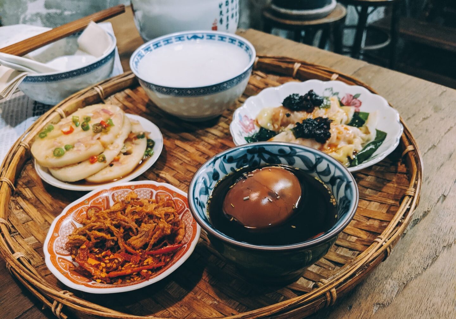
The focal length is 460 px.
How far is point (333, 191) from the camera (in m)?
0.324
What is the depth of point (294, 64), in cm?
51.2
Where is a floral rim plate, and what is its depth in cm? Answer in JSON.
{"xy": [324, 89], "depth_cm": 47.5}
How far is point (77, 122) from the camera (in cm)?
42.6
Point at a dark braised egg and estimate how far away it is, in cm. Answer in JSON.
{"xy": [263, 197], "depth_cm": 30.8}
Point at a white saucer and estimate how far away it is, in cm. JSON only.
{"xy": [128, 178], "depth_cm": 39.7}
